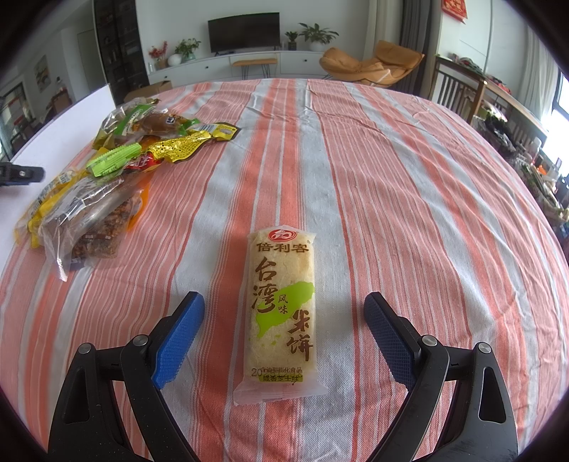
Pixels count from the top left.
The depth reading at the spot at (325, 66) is 1.38 metres.
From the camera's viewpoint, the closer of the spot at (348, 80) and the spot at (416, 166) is the spot at (416, 166).
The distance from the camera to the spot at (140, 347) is 0.06 metres.
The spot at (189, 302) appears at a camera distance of 0.10 metres.
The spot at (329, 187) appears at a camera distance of 0.17 metres.
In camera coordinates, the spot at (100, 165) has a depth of 0.14 metres.
